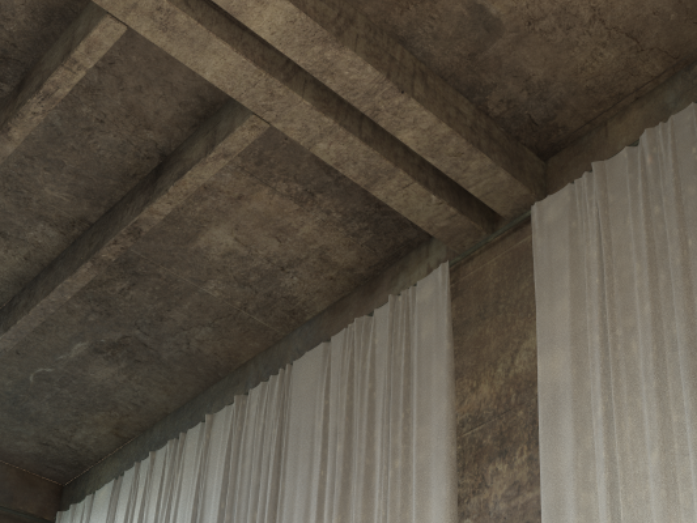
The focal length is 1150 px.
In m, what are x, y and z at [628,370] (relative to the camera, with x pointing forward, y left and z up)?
(8.80, -2.17, -0.83)

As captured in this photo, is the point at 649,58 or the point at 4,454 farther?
the point at 4,454

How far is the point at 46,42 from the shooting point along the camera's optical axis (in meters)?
10.8

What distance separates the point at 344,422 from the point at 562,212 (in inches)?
120

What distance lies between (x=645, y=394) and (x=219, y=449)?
6.27m

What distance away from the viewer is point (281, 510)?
11.7 metres

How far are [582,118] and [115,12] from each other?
4.18 m

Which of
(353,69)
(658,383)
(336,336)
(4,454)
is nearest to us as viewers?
(658,383)

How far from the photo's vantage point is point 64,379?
14.7 m

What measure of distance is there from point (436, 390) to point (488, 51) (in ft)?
9.94

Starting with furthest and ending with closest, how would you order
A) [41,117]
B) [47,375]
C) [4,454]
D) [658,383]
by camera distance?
[4,454], [47,375], [41,117], [658,383]

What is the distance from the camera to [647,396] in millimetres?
8440

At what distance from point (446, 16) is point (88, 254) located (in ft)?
14.7

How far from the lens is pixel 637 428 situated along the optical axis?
8.44 m

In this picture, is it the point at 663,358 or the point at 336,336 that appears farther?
the point at 336,336

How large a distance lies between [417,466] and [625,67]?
4.00m

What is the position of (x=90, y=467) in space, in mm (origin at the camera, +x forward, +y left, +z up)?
(16372, 3618, -2898)

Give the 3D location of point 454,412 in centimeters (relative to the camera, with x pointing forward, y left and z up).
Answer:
(1037, -95, -136)

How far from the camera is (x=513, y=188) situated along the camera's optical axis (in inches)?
429

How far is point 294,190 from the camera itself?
1191 cm

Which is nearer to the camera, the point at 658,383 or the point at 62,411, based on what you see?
the point at 658,383

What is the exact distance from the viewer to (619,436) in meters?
8.48

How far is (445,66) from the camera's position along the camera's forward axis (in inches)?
417
